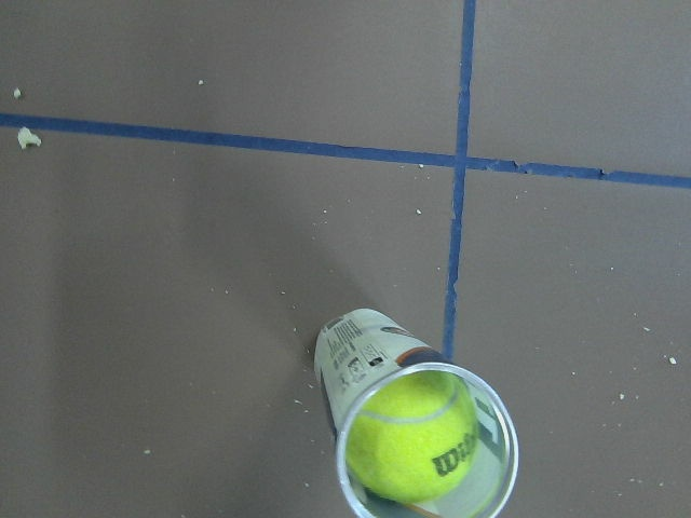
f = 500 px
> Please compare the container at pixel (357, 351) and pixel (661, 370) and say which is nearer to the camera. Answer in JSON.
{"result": "container at pixel (357, 351)"}
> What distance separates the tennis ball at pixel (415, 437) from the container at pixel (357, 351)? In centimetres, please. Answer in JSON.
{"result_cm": 5.3}
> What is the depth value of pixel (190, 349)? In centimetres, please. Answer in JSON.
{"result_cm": 40.0}
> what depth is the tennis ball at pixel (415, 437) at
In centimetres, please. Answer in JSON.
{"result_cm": 23.3}
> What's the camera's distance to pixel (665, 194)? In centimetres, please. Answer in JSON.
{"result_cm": 43.7}
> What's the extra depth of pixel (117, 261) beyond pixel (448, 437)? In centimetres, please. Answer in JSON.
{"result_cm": 15.7}
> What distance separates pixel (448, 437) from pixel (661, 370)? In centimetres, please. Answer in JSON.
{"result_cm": 31.4}
